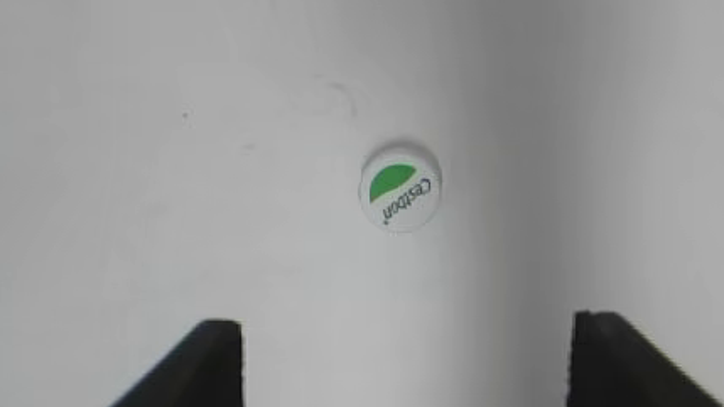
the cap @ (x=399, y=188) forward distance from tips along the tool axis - 0.18 m.
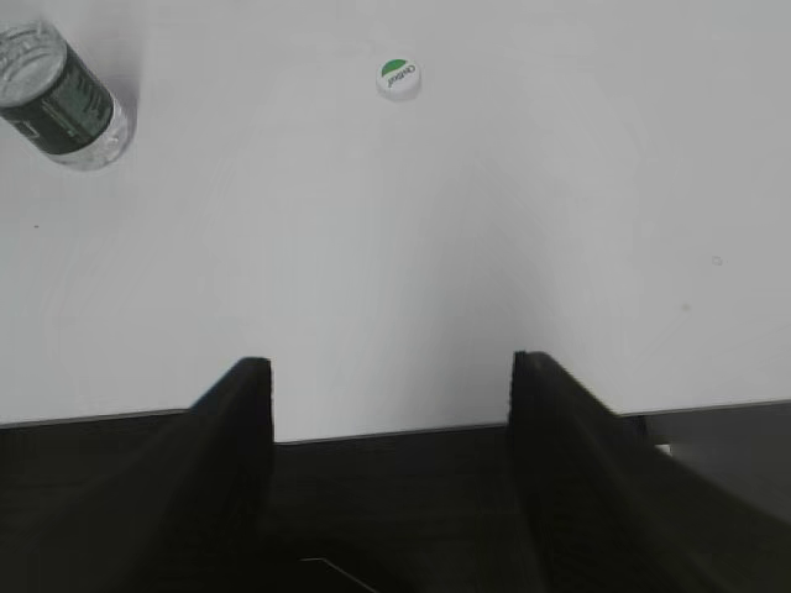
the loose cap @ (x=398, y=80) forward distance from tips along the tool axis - 0.34 m.
